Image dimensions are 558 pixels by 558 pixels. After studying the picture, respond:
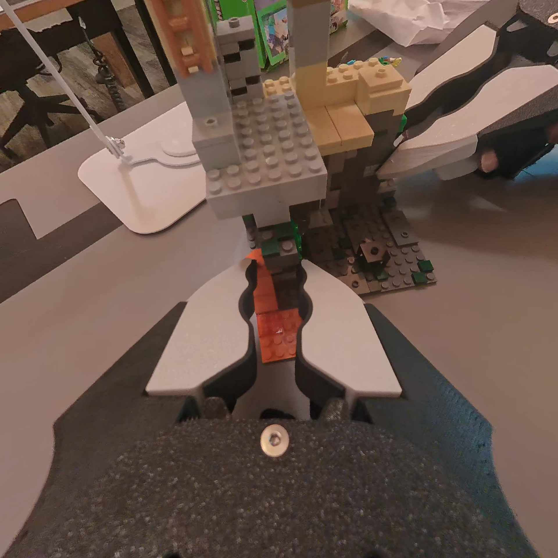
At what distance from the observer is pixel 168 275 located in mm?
192

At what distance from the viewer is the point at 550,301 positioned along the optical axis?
0.499 ft

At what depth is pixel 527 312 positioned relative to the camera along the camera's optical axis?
15.0cm

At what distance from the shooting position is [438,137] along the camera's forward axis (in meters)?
0.14

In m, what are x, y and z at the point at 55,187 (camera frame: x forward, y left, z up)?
(0.261, 0.249, 0.102)

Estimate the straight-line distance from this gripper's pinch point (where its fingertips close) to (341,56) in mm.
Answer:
376

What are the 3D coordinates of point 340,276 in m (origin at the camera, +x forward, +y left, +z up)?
(0.171, -0.045, 0.002)

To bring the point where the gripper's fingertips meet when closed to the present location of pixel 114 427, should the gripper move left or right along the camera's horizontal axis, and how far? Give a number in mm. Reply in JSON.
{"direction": "left", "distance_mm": 37}

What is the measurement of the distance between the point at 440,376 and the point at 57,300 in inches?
10.19

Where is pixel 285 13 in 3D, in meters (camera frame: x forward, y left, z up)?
(0.307, -0.008, 0.348)

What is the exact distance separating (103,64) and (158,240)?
1401 millimetres

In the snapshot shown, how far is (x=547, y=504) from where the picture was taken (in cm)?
11.0

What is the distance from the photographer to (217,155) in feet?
0.30

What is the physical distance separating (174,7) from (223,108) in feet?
0.09

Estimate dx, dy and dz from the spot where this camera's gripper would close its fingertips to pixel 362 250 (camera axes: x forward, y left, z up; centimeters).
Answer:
(1.9, -5.9, 1.1)

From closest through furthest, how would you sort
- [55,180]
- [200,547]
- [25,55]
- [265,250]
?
[200,547] < [265,250] < [55,180] < [25,55]

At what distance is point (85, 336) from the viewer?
17.4cm

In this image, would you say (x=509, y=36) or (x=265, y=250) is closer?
(x=265, y=250)

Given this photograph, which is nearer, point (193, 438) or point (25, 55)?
point (193, 438)

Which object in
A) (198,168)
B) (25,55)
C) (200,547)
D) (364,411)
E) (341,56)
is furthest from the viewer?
(25,55)

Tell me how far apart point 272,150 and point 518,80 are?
0.15 meters

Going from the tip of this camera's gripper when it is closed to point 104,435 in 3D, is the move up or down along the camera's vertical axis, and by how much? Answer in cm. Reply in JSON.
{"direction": "down", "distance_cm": 4.4}

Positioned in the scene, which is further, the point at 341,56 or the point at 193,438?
the point at 341,56

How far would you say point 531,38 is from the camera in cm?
13.3

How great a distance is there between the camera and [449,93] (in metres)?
0.15

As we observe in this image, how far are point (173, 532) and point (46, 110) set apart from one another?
2399mm

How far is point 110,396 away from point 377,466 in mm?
64
